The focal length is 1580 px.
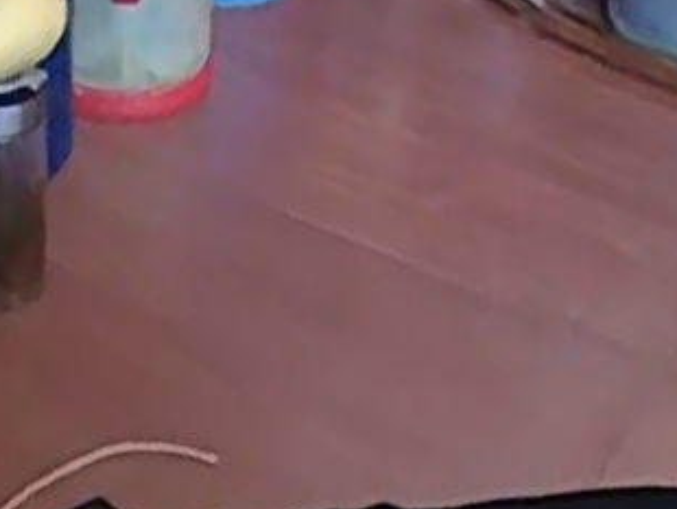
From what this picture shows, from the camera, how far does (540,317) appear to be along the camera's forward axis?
1170 mm

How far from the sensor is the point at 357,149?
1.332 meters

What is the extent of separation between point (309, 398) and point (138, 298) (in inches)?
6.10

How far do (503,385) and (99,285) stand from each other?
0.305m

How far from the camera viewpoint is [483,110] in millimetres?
1352

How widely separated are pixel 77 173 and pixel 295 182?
0.178 m

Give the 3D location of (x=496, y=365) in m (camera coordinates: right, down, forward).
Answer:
(0.112, 0.079, 1.147)

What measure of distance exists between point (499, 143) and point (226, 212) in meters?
0.241

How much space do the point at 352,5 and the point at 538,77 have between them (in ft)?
0.627

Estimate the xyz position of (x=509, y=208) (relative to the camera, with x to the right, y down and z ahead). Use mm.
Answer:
(133, -36, 1250)

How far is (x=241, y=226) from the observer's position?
1.250 meters

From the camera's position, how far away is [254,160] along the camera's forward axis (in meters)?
1.317

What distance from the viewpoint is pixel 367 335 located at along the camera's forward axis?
116.8 centimetres

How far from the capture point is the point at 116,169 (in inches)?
50.15

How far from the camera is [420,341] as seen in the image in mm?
1166

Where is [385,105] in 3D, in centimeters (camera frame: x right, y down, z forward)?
(4.0, -12.9, 137.7)

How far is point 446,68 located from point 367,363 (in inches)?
13.85

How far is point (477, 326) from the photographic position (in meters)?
1.174
